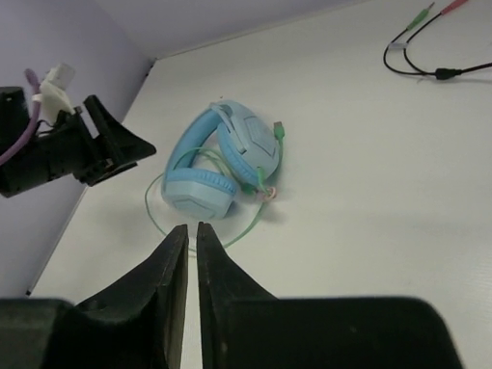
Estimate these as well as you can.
### Holding the padded earcup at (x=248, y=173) in place, would the gripper need a rightward shift to come in line with it? (Y/N)
Y

### From the padded earcup at (x=248, y=173), in which camera directions and by how much does the headphones at (x=203, y=194) lie? Left/right, up/down, forward/back please. (Unit: centimetres)
Left by 5.9 centimeters / down by 2.6 centimeters / back by 0.8 centimeters

